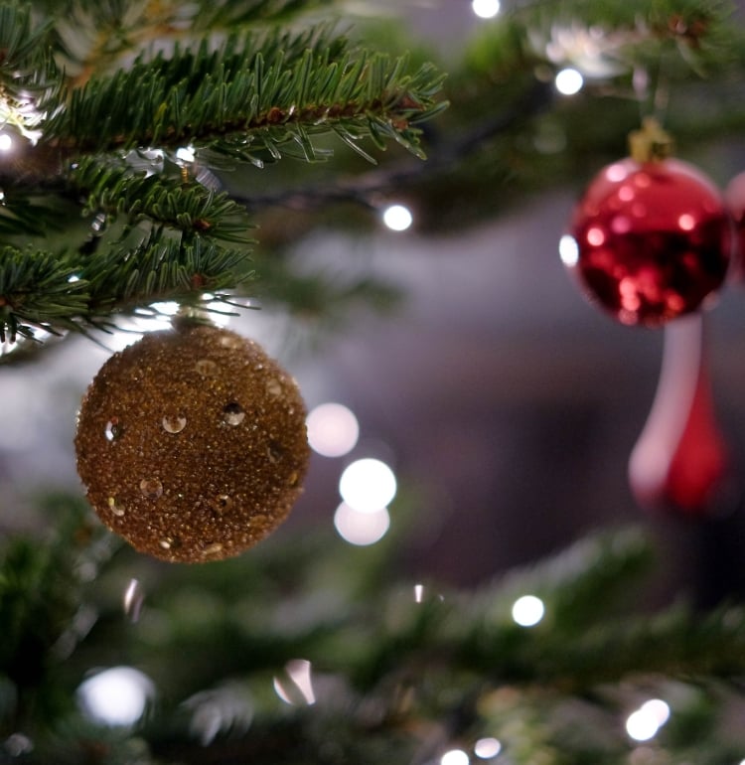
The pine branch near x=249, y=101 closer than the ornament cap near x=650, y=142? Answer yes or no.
yes
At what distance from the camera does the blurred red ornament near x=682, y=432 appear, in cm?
64.0
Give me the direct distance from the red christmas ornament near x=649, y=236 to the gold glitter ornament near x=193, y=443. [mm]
185
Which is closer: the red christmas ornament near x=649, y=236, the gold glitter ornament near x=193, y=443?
gold glitter ornament
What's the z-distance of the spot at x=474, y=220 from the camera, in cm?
55.7
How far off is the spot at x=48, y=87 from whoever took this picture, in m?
0.326
